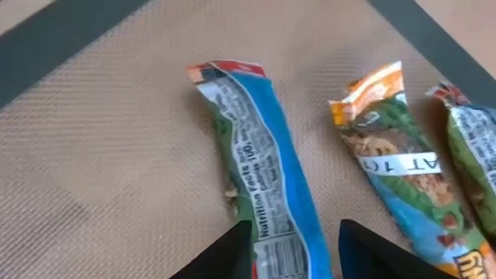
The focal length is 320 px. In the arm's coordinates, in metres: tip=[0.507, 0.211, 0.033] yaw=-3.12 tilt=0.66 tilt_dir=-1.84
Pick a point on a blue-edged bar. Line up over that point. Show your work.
Blue-edged bar: at (265, 216)
Where the gripper would land: (292, 233)
Gap right in the picture ≈ -0.008 m
Gap up in the picture ≈ 0.006 m
Picture right, in the arm's axes = (cos(yaw), sin(yaw)) = (cos(-3.12), sin(-3.12)) = (-1.000, -0.022)
Picture up, in the arm's axes = (-sin(yaw), cos(yaw)) = (0.022, -1.000)
Move = gap right × picture right + gap up × picture up = -0.008 × (-1.000, -0.022) + 0.006 × (0.022, -1.000) = (0.008, -0.006) m
Goal = tip + move = (0.507, 0.211) + (0.008, -0.006) = (0.515, 0.205) m
Distance to move = √(0.008² + (-0.006)²) = 0.010 m
Lined up already (within 0.02 m)? 0.010 < 0.02, so yes
